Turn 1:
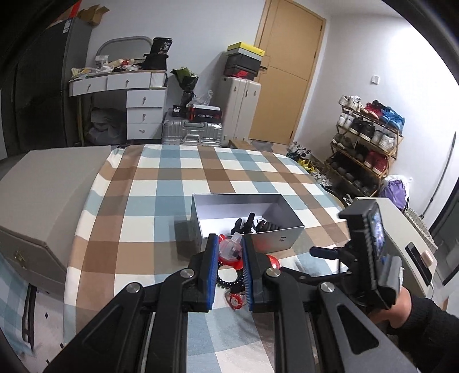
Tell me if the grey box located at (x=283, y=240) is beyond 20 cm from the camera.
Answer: yes
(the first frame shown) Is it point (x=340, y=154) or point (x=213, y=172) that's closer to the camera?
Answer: point (x=213, y=172)
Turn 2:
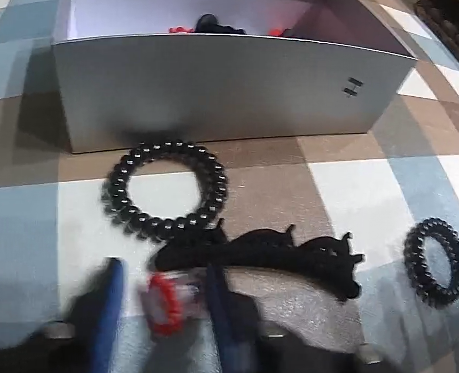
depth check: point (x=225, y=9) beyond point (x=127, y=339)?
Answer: yes
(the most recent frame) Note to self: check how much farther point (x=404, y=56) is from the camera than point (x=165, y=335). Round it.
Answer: approximately 3 cm
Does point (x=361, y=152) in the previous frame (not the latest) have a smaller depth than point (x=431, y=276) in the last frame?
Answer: no
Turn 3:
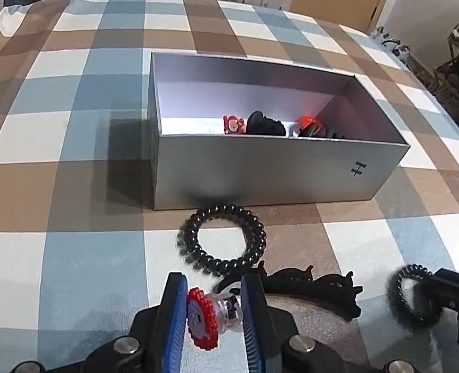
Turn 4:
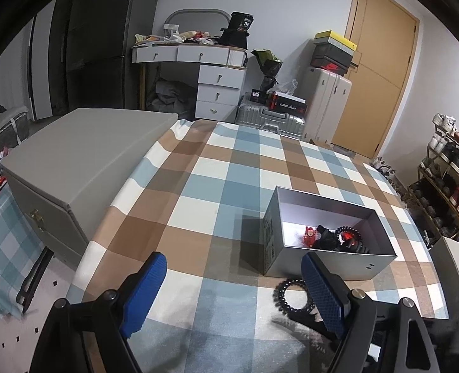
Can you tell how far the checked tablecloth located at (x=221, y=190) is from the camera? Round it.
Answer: approximately 32 cm
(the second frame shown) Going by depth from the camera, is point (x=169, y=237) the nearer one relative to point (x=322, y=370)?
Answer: no
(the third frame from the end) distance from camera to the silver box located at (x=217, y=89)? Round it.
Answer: approximately 14 cm
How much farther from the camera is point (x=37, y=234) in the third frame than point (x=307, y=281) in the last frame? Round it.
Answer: 8 cm
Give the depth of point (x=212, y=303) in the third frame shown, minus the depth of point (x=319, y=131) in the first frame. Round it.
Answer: -184 cm
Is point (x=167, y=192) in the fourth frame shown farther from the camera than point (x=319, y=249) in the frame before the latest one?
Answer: yes
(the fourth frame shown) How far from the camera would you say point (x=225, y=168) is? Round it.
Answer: approximately 38 cm
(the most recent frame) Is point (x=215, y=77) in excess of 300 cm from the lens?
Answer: no
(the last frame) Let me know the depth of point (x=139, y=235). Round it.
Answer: approximately 23 cm
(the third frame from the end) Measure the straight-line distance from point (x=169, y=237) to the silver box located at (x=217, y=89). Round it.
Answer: approximately 7 cm
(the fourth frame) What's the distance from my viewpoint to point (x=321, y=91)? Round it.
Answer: approximately 122 cm
